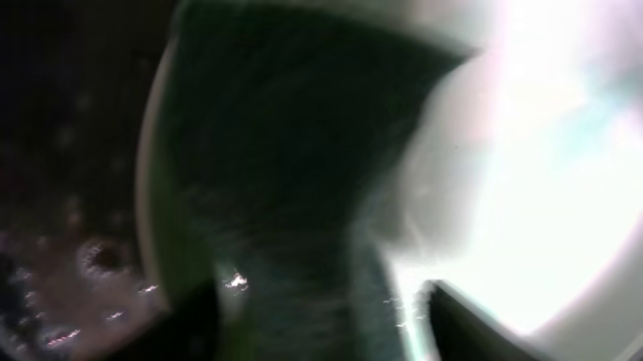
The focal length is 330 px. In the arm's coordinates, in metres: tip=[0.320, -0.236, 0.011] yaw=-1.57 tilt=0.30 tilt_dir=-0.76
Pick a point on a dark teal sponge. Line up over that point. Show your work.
Dark teal sponge: at (291, 179)
Going straight down, the gripper lands at: (312, 274)
Gap right in the picture ~ -0.006 m
Gap up in the picture ~ 0.032 m
Picture right, in the arm's axes = (cos(yaw), sin(yaw)) = (cos(-1.57), sin(-1.57)) = (0.001, -1.000)
Picture up, in the arm's axes = (-sin(yaw), cos(yaw)) = (1.000, 0.001)
Move = gap right * picture right + gap up * picture up = -0.006 * (0.001, -1.000) + 0.032 * (1.000, 0.001) = (0.032, 0.006) m
Target = tip + move = (0.320, -0.236) + (0.032, 0.006) = (0.352, -0.230) m
Length of the move = sqrt(0.032**2 + 0.006**2) = 0.033 m
Lined up before moving (within 0.02 m)? 0.033 >= 0.02, so no
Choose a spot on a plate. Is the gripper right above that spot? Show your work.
Plate: at (543, 149)
Going straight down, the gripper lands at: (312, 274)
Gap right in the picture ~ 0.084 m
Gap up in the picture ~ 0.039 m
Picture right, in the arm's axes = (cos(yaw), sin(yaw)) = (cos(-1.57), sin(-1.57)) = (0.001, -1.000)
Picture up, in the arm's axes = (-sin(yaw), cos(yaw)) = (1.000, 0.001)
Move = gap right * picture right + gap up * picture up = 0.084 * (0.001, -1.000) + 0.039 * (1.000, 0.001) = (0.039, -0.084) m
Target = tip + move = (0.320, -0.236) + (0.039, -0.084) = (0.359, -0.320) m
Length of the move = sqrt(0.039**2 + (-0.084)**2) = 0.093 m
Lined up (within 0.02 m)? 0.093 >= 0.02, so no
